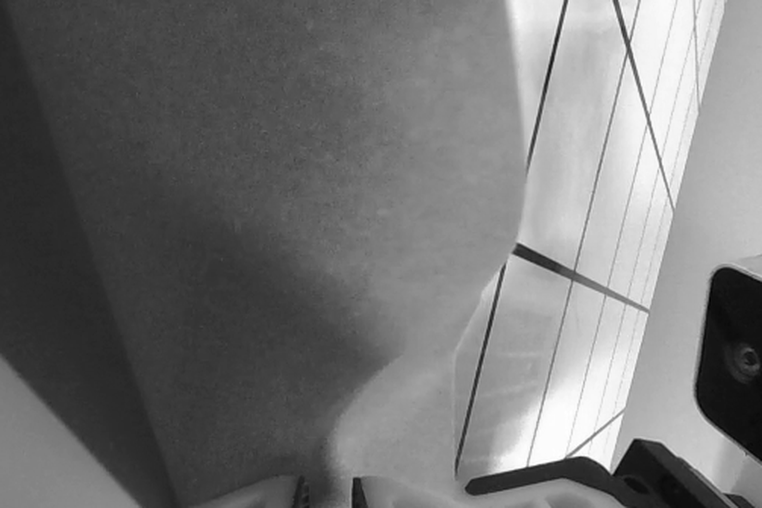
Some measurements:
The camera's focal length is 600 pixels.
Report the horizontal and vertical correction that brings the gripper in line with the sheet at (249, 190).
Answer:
Left by 0.010 m, up by 0.051 m
